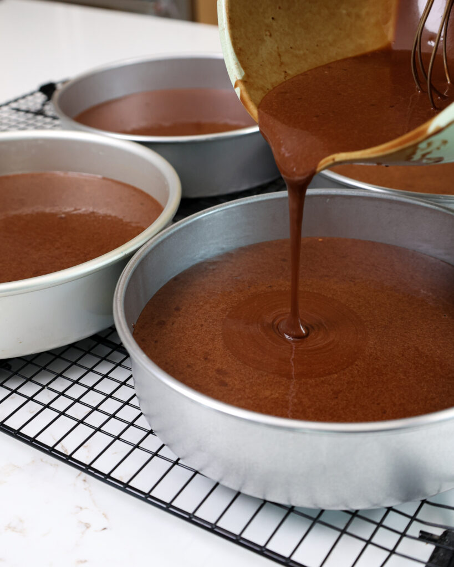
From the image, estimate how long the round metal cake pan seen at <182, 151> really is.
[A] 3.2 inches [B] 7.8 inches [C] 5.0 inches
B
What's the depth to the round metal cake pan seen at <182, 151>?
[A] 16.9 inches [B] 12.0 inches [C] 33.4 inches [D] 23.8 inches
C
